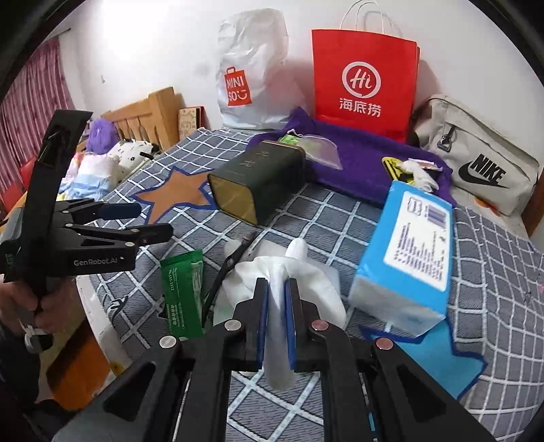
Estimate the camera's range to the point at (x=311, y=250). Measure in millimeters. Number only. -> 234
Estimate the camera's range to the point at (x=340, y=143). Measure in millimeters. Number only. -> 420
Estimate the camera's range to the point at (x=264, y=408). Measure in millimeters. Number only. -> 124
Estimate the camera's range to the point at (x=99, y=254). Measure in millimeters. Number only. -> 102
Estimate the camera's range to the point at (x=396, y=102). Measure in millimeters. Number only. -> 316
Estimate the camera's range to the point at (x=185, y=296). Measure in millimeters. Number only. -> 191
